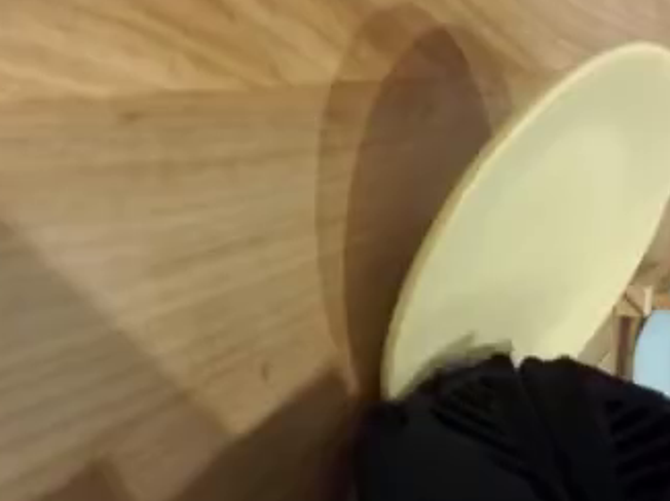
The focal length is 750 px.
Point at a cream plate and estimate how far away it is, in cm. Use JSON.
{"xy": [545, 224], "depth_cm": 18.3}
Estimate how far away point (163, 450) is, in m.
0.12
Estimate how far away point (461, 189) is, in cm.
15.1
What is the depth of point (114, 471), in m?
0.11
